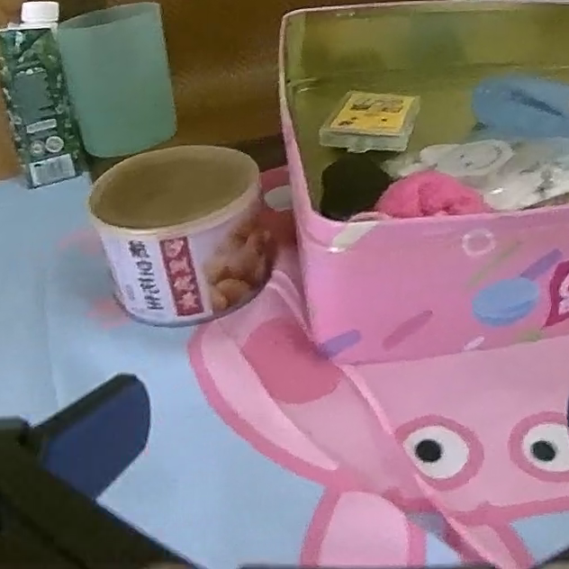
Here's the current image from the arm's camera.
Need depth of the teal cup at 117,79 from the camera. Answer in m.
0.43 meters

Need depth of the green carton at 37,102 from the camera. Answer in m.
0.41 meters

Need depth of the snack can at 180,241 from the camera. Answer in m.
0.27 meters

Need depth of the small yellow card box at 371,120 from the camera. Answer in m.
0.42 meters

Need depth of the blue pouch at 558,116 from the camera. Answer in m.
0.38 meters

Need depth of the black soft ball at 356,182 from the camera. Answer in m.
0.37 meters

